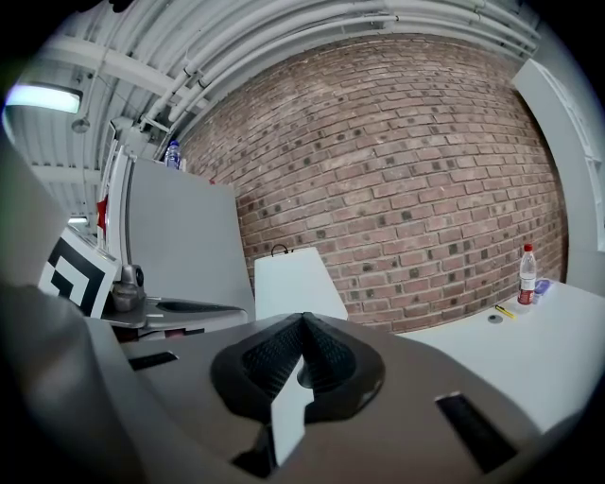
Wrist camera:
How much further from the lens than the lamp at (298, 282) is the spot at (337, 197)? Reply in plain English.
About 13.1 inches.
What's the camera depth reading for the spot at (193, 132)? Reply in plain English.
I'd say 38.1 inches.
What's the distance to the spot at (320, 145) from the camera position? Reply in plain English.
I'd estimate 23.0 inches.
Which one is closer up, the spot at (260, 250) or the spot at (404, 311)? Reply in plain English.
It's the spot at (404, 311).
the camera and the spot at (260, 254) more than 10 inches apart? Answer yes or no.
Yes.
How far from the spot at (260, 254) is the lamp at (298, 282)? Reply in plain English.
About 21.0 inches.
